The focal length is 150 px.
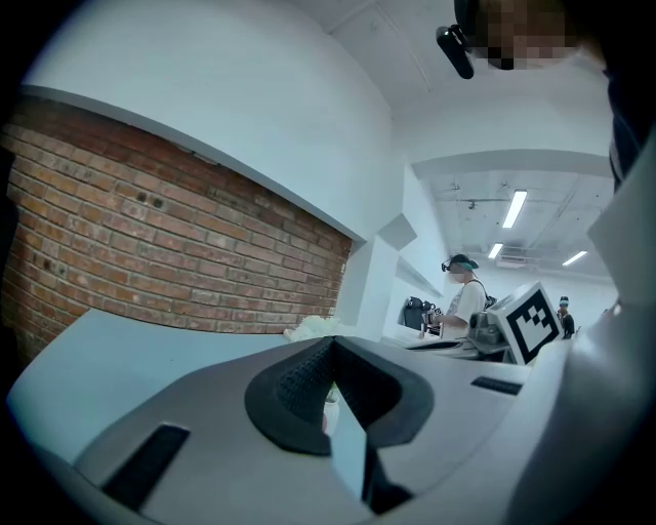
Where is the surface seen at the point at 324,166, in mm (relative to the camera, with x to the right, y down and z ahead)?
(-31, -475, 721)

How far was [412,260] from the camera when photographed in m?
1.664

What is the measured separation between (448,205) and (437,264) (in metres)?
1.231

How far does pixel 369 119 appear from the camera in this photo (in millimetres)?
993

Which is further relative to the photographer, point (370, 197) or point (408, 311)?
point (408, 311)

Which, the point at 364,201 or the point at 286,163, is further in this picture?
the point at 364,201

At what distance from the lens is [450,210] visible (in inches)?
106.68

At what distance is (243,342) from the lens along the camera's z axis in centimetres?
55.1

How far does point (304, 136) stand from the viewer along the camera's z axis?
62.2 centimetres

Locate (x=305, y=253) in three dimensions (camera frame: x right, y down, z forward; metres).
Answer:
(-0.137, -0.033, 0.858)

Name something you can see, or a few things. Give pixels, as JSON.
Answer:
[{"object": "person", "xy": [466, 298]}, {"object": "white flowers", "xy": [311, 328]}]

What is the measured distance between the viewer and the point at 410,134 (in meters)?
1.105

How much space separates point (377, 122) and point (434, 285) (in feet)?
9.813

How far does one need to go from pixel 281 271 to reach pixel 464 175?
9.640 ft

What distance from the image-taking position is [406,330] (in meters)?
1.505

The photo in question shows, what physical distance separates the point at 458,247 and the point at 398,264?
13.415 ft

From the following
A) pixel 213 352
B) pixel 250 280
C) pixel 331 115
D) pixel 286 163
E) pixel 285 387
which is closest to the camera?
pixel 285 387

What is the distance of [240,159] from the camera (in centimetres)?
45.1
